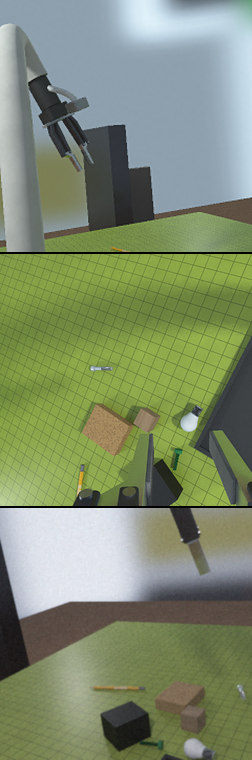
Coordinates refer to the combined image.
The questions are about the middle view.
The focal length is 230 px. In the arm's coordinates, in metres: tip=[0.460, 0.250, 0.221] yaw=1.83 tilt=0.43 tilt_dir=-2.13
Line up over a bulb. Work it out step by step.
Bulb: at (191, 419)
Going straight down, the gripper lands at: (218, 409)
Gap right in the picture: about -0.045 m
Gap up in the picture: about -0.016 m
Picture right, in the arm's axes = (cos(yaw), sin(yaw)) = (cos(1.83), sin(1.83)) = (-0.256, 0.967)
Picture up, in the arm's axes = (-sin(yaw), cos(yaw)) = (-0.967, -0.256)
Move = gap right * picture right + gap up * picture up = -0.045 * (-0.256, 0.967) + (-0.016) * (-0.967, -0.256) = (0.027, -0.039) m
New position = tip + move = (0.460, 0.250) + (0.027, -0.039) = (0.487, 0.211) m
Length of the move = sqrt(0.027^2 + (-0.039)^2) = 0.047 m
Lined up to begin with (within 0.02 m)? 0.047 >= 0.02, so no
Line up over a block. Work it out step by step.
Block: at (146, 419)
Going straight down, the gripper lands at: (218, 409)
Gap right in the picture: about -0.127 m
Gap up in the picture: about -0.014 m
Picture right, in the arm's axes = (cos(yaw), sin(yaw)) = (cos(1.83), sin(1.83)) = (-0.256, 0.967)
Picture up, in the arm's axes = (-sin(yaw), cos(yaw)) = (-0.967, -0.256)
Move = gap right * picture right + gap up * picture up = -0.127 * (-0.256, 0.967) + (-0.014) * (-0.967, -0.256) = (0.046, -0.119) m
New position = tip + move = (0.460, 0.250) + (0.046, -0.119) = (0.506, 0.131) m
Length of the move = sqrt(0.046^2 + (-0.119)^2) = 0.128 m
Lined up to begin with (within 0.02 m)? 0.128 >= 0.02, so no
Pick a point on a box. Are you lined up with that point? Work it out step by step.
Box: at (107, 429)
Going straight down, the gripper lands at: (218, 409)
Gap right in the picture: about -0.212 m
Gap up in the picture: about -0.033 m
Picture right, in the arm's axes = (cos(yaw), sin(yaw)) = (cos(1.83), sin(1.83)) = (-0.256, 0.967)
Picture up, in the arm's axes = (-sin(yaw), cos(yaw)) = (-0.967, -0.256)
Move = gap right * picture right + gap up * picture up = -0.212 * (-0.256, 0.967) + (-0.033) * (-0.967, -0.256) = (0.086, -0.197) m
New position = tip + move = (0.460, 0.250) + (0.086, -0.197) = (0.546, 0.053) m
Length of the move = sqrt(0.086^2 + (-0.197)^2) = 0.215 m
Lined up (within 0.02 m)? 0.215 >= 0.02, so no
